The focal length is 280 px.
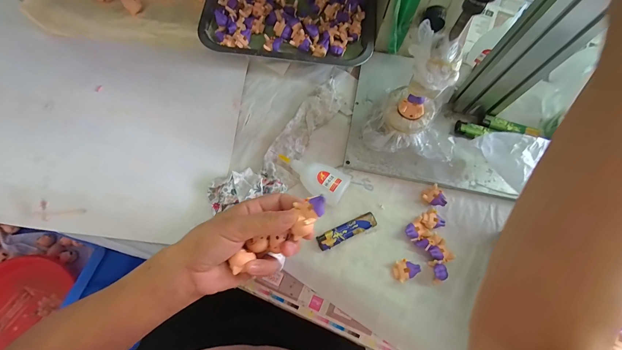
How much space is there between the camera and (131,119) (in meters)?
0.41

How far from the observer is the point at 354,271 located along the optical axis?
34.8 centimetres

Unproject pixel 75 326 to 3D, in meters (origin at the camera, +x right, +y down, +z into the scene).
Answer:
(-0.219, 0.140, 0.257)

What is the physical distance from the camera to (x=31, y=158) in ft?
1.23

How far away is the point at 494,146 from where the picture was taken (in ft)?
1.00

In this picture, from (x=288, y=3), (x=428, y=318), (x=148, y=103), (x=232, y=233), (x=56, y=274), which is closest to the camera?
(x=232, y=233)

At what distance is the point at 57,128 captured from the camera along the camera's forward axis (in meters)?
0.40

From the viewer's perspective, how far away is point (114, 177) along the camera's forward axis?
0.39 m

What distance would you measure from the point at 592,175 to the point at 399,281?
9.45 inches

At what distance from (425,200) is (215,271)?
27.5 cm

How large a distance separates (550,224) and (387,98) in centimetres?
25.0

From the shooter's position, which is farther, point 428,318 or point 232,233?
point 428,318

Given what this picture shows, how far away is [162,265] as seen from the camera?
0.835 ft

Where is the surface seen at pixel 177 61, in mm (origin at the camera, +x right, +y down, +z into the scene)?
(-209, -177, 432)

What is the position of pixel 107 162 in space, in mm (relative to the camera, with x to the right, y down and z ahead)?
(-287, -17, 389)

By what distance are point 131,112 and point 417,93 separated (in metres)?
0.40

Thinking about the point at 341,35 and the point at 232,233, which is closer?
the point at 232,233

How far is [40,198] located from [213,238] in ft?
0.97

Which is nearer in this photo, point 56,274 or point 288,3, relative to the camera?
point 288,3

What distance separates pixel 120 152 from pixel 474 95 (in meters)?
0.50

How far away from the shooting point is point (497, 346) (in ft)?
0.64

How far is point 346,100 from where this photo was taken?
424 millimetres

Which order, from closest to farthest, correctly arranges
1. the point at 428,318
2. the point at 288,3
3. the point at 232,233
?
the point at 232,233, the point at 428,318, the point at 288,3
